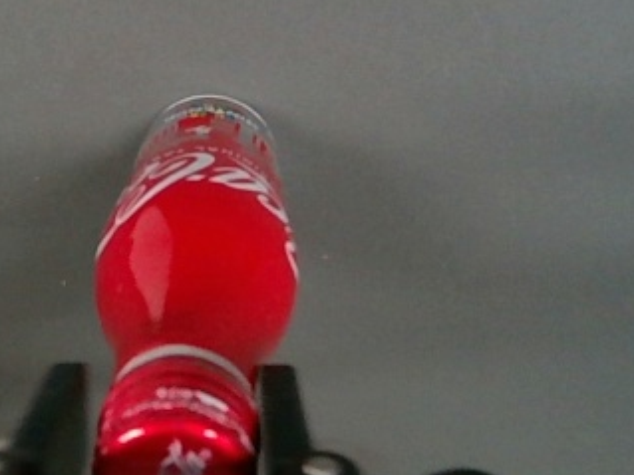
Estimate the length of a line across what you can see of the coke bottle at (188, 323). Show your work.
Actual span ≈ 4.3 cm
Endpoints: (101, 323), (286, 324)
Span in the image = √((286 − 101)² + (324 − 323)²) = 185 px
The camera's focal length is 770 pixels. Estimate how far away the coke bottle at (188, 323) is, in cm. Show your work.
Distance = focal length × actual span / span in the image = 770 × 4.3 / 185 = 17.9 cm
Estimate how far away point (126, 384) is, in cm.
13.3
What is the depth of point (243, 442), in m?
0.123
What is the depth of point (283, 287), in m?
0.181
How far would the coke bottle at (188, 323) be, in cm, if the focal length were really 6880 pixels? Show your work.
Distance = focal length × actual span / span in the image = 6880 × 4.3 / 185 = 159.9 cm
